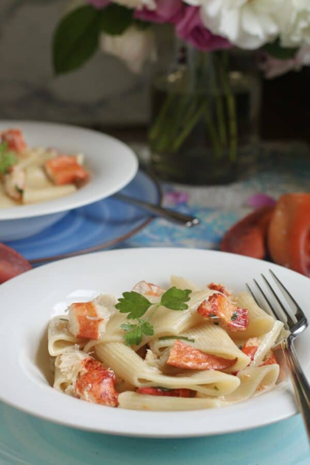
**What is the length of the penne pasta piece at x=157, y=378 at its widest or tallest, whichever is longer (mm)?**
About 87 mm.

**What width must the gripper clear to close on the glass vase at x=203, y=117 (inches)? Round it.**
About 4 in.

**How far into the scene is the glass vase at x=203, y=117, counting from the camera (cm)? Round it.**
About 113 cm.

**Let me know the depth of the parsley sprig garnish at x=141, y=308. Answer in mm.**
About 713 mm.

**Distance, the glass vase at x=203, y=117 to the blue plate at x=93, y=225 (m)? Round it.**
About 0.21 m.

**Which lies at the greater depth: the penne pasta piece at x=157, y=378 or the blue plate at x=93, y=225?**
The blue plate.

